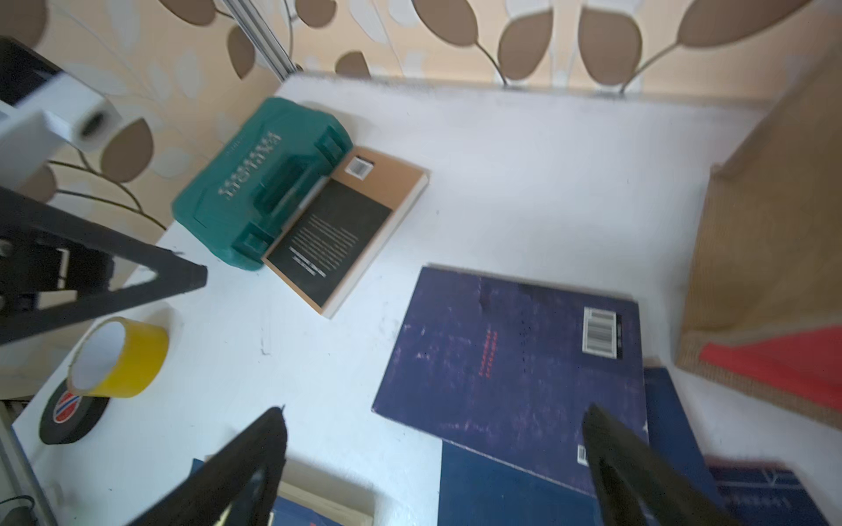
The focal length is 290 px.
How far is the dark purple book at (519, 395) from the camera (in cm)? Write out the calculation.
True size: about 15.1 cm
Edges: (496, 460), (557, 289)
Size in the image = sqrt((557 - 496)^2 + (460 - 289)^2) = 182 px
Depth = focal length * true size / size in the image = 290 * 15.1 / 182 = 24.1 cm
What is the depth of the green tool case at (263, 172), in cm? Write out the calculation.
True size: about 24.9 cm
Edges: (207, 247), (312, 109)
Size in the image = sqrt((312 - 207)^2 + (247 - 109)^2) = 173 px
Depth = focal length * true size / size in the image = 290 * 24.9 / 173 = 41.7 cm
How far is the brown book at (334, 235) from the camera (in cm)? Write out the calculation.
True size: about 21.8 cm
Edges: (294, 290), (392, 157)
Size in the image = sqrt((392 - 294)^2 + (290 - 157)^2) = 165 px
Depth = focal length * true size / size in the image = 290 * 21.8 / 165 = 38.3 cm
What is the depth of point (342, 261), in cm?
37.2
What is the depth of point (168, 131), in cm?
54.7
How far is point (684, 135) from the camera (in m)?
0.34
